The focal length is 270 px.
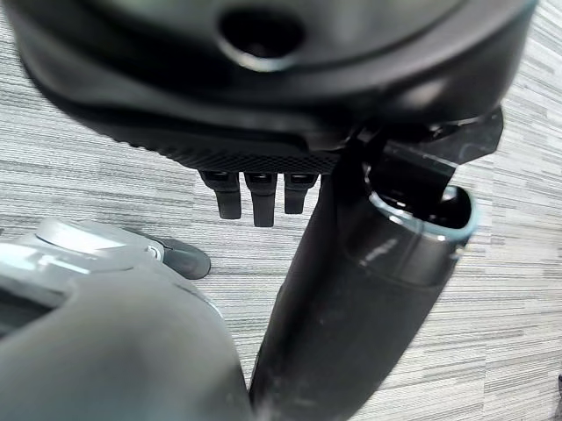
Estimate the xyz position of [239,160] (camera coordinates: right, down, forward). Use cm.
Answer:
(-1.6, -1.8, 7.9)

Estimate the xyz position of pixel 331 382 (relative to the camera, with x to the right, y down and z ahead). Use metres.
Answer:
(0.011, 0.048, 0.079)

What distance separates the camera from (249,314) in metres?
0.585

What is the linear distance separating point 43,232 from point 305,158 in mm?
296

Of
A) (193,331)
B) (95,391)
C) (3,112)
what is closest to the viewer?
(95,391)

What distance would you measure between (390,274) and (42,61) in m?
0.081

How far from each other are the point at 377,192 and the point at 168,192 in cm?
51.9

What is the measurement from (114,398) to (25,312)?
5.1 centimetres

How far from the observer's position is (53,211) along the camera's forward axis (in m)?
0.462

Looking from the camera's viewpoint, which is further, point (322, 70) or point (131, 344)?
point (131, 344)

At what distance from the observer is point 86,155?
0.472 metres

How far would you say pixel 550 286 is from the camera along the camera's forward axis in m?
0.947

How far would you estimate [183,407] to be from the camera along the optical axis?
101mm

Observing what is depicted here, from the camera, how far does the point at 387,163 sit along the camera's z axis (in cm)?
6.2

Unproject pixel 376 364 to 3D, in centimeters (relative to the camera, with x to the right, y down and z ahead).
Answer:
(2.3, 4.0, 7.4)

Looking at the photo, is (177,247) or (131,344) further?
(177,247)

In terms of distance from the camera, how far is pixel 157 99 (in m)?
0.052

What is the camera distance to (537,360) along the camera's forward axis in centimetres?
94.8

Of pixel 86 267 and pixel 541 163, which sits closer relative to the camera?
pixel 86 267

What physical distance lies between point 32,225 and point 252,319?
1.423 feet

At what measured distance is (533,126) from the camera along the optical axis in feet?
2.856

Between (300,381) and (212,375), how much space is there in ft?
0.198

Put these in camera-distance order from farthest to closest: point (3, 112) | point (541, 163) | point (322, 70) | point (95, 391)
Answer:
point (541, 163) > point (3, 112) > point (95, 391) > point (322, 70)
